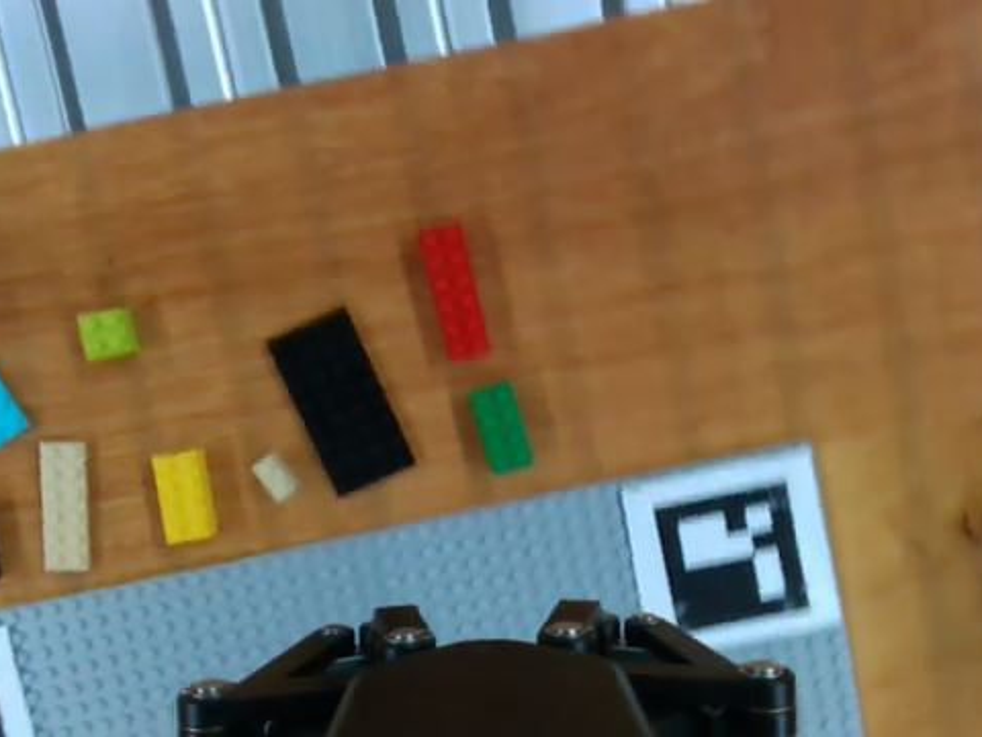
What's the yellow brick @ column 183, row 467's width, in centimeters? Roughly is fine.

2 centimeters

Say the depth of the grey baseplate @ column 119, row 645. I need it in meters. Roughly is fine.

0.37 meters

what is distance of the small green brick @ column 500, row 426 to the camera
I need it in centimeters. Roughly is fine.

35 centimeters

